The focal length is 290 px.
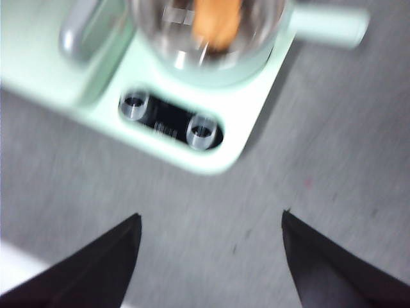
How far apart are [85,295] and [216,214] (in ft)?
1.027

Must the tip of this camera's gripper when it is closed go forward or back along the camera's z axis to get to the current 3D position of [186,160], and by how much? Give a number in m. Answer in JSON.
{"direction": "forward", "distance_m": 0.220}

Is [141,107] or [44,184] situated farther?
[44,184]

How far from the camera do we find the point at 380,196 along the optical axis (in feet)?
1.249

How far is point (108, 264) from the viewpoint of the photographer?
0.299 feet

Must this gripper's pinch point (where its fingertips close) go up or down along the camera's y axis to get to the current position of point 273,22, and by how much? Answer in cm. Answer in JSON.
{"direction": "up", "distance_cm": 15.2}

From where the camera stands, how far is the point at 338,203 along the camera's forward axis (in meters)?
0.382

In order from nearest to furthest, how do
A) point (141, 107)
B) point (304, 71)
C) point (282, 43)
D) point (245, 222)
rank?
point (141, 107) → point (282, 43) → point (245, 222) → point (304, 71)

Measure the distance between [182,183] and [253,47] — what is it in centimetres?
20.1

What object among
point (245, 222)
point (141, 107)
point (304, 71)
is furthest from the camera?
point (304, 71)

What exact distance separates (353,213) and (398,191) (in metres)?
0.066

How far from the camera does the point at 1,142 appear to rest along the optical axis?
411 millimetres

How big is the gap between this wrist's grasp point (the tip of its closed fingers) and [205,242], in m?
0.273

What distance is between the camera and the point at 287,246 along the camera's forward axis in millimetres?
113

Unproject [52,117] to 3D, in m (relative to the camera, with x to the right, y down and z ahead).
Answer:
(-0.225, -0.051, 0.413)

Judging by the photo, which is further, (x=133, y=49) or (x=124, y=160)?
(x=124, y=160)

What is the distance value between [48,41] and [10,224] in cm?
24.9

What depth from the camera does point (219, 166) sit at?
341 mm

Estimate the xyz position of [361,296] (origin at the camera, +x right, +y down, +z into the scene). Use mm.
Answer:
(35, 33, 67)

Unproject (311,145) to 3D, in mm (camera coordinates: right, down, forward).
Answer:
(137, -11, 394)

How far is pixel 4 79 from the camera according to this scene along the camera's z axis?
1.109ft

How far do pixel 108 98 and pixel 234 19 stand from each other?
6.91 inches

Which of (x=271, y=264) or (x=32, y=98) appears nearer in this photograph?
(x=271, y=264)

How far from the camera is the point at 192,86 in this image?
337mm

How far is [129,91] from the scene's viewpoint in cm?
33.9

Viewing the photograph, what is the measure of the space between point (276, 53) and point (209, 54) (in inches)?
4.61

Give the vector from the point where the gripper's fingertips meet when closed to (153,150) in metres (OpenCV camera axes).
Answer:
(-0.068, -0.034, 0.223)
